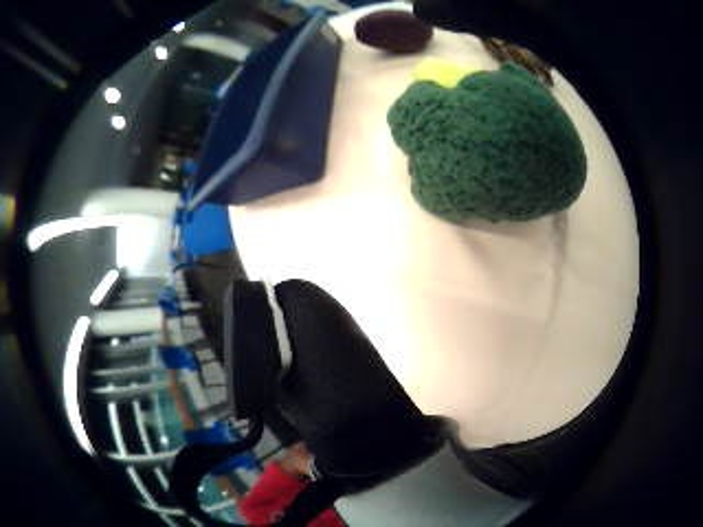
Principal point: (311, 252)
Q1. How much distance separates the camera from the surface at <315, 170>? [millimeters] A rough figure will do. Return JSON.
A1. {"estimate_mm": 152}

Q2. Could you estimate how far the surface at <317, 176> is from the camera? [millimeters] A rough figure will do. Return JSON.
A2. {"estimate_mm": 157}

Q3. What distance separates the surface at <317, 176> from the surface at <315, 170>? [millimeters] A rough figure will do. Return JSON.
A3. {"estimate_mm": 7}

